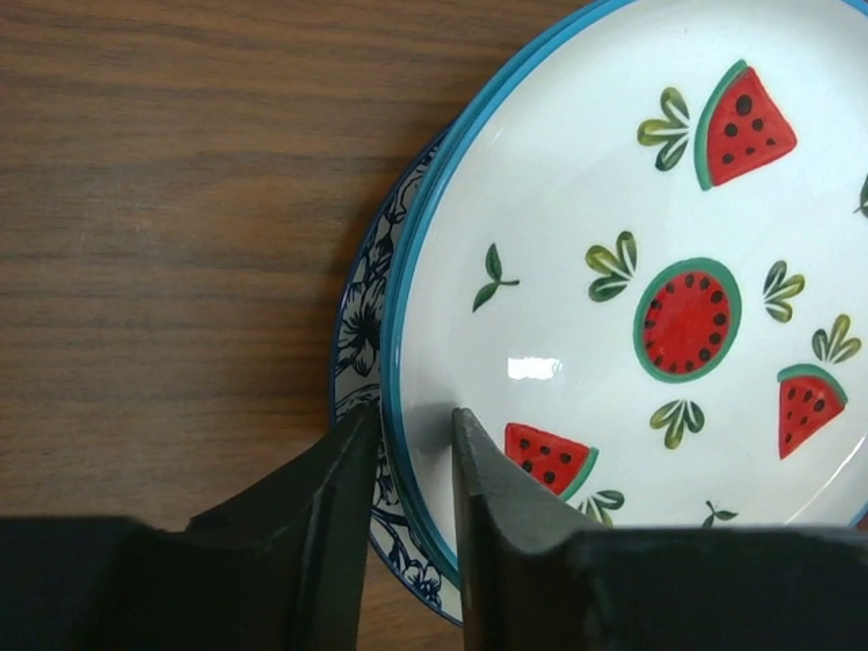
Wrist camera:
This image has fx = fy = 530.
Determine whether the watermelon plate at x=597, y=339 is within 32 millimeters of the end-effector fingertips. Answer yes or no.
No
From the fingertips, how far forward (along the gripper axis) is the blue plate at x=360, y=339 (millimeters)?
23
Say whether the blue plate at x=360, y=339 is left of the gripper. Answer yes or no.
Yes
